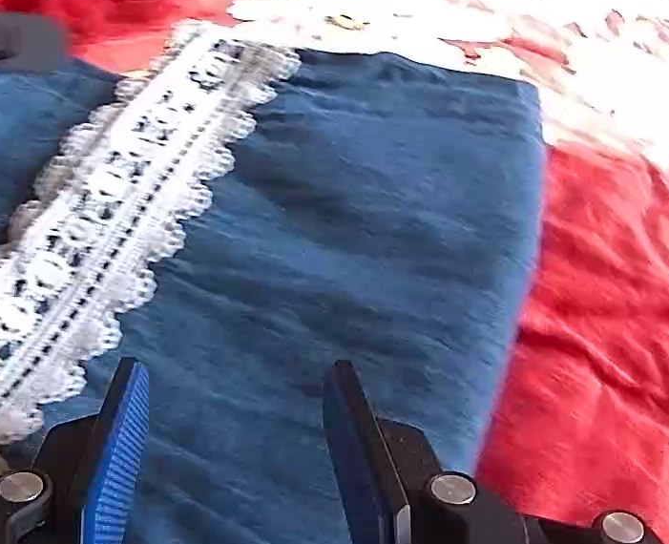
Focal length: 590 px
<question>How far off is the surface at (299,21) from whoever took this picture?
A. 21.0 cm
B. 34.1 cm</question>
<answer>B. 34.1 cm</answer>
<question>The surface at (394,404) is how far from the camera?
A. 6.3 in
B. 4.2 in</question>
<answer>A. 6.3 in</answer>
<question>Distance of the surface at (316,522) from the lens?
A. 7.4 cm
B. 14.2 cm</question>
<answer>B. 14.2 cm</answer>
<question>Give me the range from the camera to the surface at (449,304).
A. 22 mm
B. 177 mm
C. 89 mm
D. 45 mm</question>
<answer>B. 177 mm</answer>
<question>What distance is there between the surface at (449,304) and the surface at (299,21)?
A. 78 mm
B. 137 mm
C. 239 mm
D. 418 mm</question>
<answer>C. 239 mm</answer>
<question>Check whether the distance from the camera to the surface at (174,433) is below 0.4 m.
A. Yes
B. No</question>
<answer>A. Yes</answer>
